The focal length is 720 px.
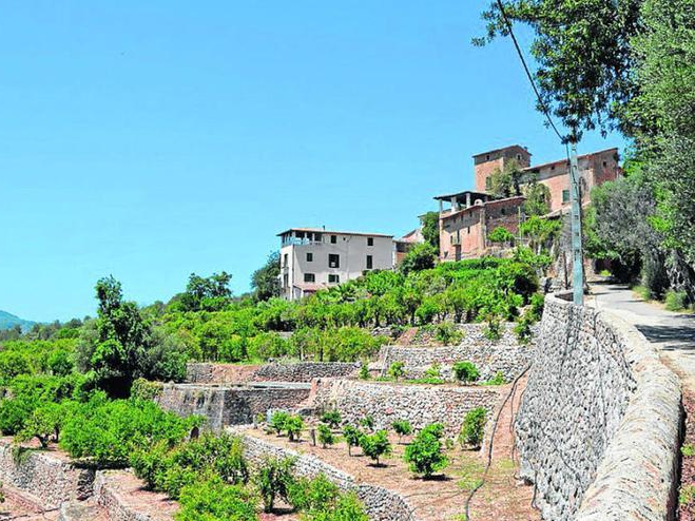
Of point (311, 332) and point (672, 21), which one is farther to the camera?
point (311, 332)

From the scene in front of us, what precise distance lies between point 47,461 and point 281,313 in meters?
24.7

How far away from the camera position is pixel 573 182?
18426 mm

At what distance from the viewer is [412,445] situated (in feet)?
63.0

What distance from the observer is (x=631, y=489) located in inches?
216

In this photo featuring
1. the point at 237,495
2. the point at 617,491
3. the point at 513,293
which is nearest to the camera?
the point at 617,491

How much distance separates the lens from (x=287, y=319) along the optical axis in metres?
52.3

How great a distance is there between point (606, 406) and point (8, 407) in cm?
3519

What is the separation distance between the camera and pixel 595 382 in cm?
1206

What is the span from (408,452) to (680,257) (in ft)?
65.3

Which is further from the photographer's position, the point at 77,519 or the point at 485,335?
the point at 485,335

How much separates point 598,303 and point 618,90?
43.9 feet

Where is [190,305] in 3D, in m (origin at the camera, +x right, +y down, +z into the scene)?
(-17.02, 4.86, 76.76)

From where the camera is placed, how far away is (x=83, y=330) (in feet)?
139

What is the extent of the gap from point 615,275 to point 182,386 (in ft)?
111

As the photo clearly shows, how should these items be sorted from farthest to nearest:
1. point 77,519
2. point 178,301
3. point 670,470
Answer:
point 178,301 > point 77,519 > point 670,470

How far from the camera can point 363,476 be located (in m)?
20.5

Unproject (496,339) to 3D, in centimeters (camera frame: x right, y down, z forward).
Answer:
(644, 341, 3134)

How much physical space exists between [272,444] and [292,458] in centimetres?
322

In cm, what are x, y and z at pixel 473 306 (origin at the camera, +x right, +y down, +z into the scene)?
(684, 251, 3943)

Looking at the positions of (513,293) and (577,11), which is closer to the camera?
(577,11)

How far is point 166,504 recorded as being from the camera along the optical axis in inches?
917

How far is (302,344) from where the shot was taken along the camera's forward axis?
140 feet
